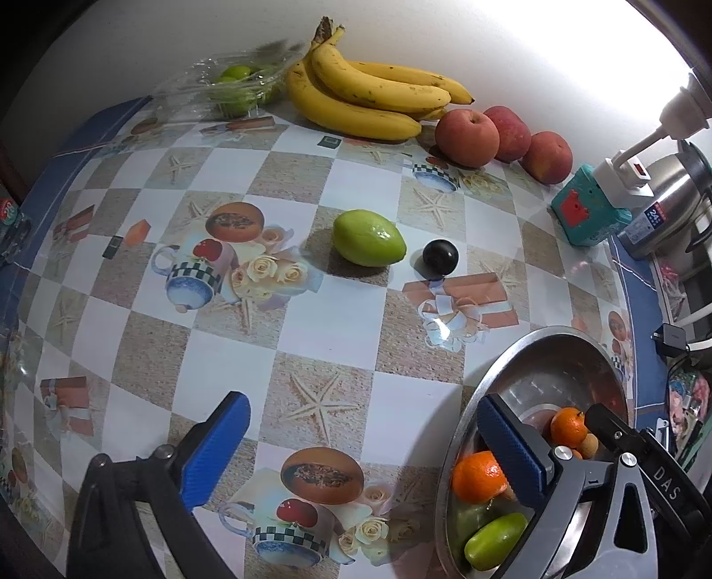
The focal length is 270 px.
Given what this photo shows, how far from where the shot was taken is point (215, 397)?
0.159 metres

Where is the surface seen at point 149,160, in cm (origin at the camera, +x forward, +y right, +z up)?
(21.1, -24.9, 18.1)

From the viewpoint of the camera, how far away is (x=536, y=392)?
19.4cm

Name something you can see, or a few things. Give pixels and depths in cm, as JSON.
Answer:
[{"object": "steel bowl", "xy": [485, 383], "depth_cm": 15.6}, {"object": "green fruit", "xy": [368, 244], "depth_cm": 17.8}, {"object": "worktop", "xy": [338, 321], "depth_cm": 18.9}, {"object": "dark plum", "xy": [439, 257], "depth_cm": 19.7}]

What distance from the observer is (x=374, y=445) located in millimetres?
166

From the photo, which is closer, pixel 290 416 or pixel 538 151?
pixel 290 416

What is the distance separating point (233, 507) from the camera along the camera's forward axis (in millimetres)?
135

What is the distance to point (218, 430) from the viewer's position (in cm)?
8.0

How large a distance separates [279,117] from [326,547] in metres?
0.421

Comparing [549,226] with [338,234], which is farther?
[549,226]

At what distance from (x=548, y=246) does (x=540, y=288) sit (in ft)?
0.220

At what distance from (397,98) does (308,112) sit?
9.7 centimetres

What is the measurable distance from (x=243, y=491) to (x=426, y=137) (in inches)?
15.58

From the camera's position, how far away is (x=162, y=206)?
197mm

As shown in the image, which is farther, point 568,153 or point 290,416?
point 568,153

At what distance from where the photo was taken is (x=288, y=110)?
0.265 meters

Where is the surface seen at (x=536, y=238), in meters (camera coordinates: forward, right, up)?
(0.250, 0.194, 0.083)

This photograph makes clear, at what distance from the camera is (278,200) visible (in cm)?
21.4
